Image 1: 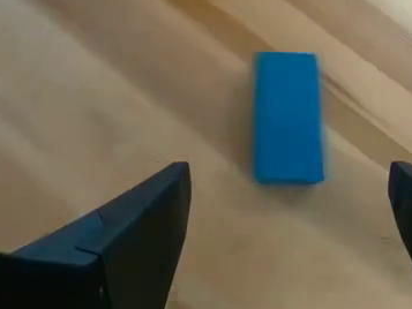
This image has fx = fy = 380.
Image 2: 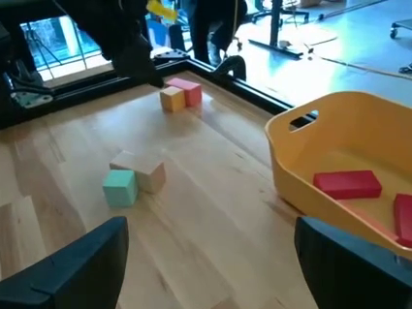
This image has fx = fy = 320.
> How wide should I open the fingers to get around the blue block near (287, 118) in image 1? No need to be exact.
Around 31 millimeters.
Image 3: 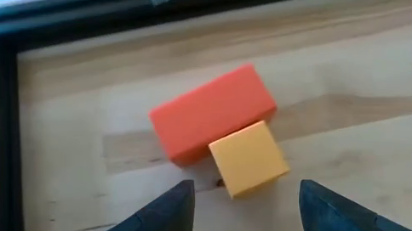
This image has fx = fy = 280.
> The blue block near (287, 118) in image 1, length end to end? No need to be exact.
Around 61 millimeters.
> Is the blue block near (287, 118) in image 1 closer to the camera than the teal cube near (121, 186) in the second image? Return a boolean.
True
